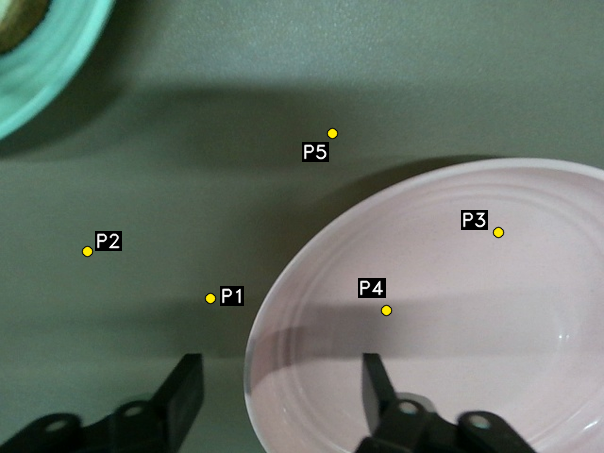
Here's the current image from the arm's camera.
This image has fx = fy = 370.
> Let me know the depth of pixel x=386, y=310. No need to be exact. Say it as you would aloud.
Seventeen centimetres.
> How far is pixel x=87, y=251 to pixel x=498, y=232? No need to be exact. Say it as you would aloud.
Seventeen centimetres.
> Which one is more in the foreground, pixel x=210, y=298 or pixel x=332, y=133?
Pixel x=332, y=133.
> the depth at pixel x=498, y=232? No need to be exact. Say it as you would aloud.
Fifteen centimetres.
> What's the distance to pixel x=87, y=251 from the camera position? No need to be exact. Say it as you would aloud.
Sixteen centimetres.
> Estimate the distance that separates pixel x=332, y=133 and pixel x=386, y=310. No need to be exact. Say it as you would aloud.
Eight centimetres.
